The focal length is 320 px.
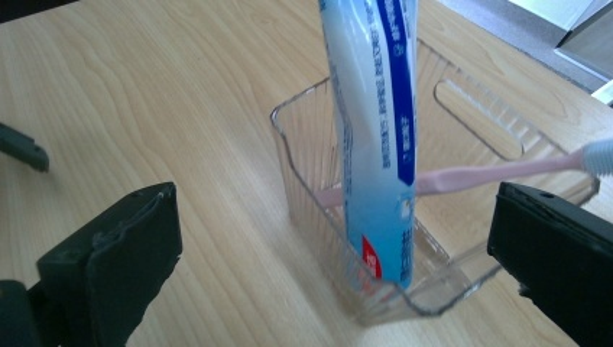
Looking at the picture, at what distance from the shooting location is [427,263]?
22.0 cm

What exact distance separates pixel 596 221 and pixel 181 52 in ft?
1.167

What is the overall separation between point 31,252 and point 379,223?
0.240 meters

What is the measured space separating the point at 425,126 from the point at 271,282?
0.466 ft

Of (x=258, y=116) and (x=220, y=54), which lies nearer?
(x=258, y=116)

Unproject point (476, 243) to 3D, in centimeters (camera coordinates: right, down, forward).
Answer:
(12.3, 5.1, 22.6)

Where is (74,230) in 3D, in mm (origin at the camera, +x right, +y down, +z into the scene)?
(-169, 42, 228)

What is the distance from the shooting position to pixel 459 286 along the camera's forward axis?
113 mm

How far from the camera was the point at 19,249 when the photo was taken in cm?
22.1

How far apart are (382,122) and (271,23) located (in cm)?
27.6

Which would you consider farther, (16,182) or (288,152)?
(16,182)

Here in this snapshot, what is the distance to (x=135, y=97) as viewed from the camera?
29.8 centimetres

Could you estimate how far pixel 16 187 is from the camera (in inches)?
9.70

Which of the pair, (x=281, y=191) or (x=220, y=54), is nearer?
(x=281, y=191)

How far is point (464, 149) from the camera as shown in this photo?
0.180 metres

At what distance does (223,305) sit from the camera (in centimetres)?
20.3

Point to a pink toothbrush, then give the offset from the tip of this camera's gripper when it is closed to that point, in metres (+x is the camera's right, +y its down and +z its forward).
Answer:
[498,172], offset (0.081, -0.007, 0.033)

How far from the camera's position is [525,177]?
5.60 inches
